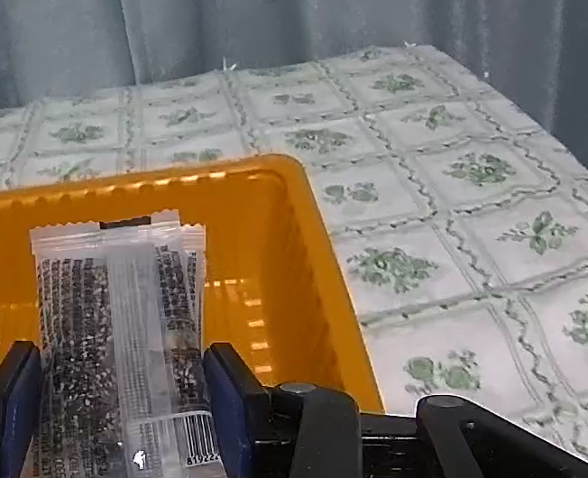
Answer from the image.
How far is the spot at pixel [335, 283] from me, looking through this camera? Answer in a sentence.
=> The camera is separated from the spot at pixel [335, 283] by 0.29 metres.
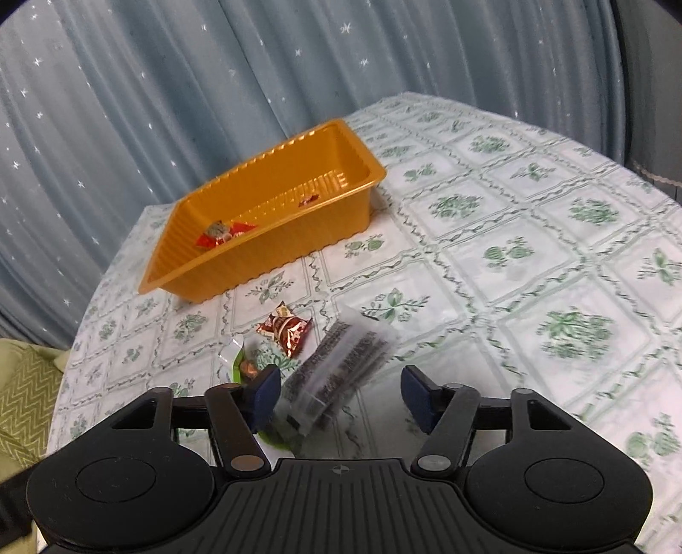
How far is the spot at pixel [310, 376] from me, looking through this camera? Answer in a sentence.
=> The camera is separated from the spot at pixel [310, 376] by 0.19 metres.
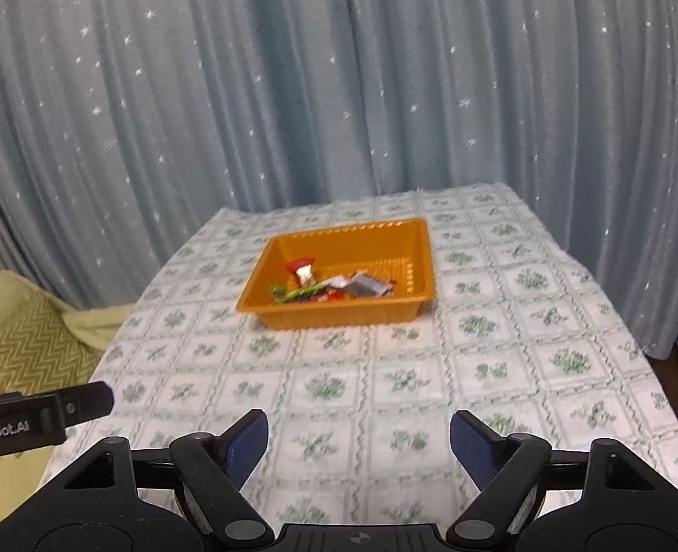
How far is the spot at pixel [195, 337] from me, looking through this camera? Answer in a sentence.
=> The camera is separated from the spot at pixel [195, 337] by 0.61 metres.
